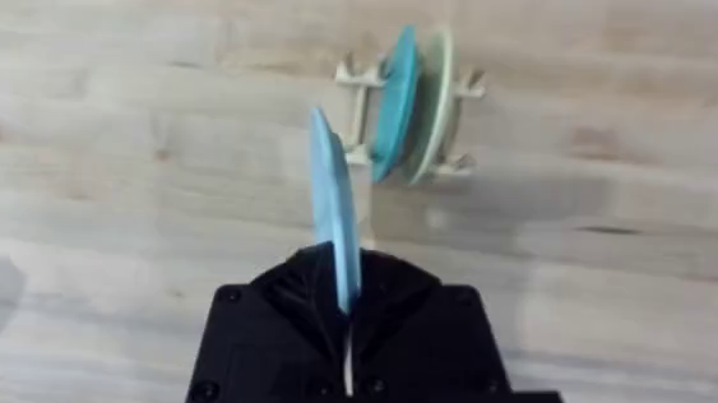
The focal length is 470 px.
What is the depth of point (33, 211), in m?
0.447
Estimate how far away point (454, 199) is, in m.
0.412
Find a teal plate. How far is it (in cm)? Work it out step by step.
Pixel: (401, 70)
Edges: (384, 176), (409, 25)
Span in the image = √((409 − 384)² + (176 − 25)²) = 153 px
Actual span ≈ 10.7 cm
Distance = focal length × actual span / span in the image = 470 × 10.7 / 153 = 32.9 cm
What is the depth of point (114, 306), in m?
0.441
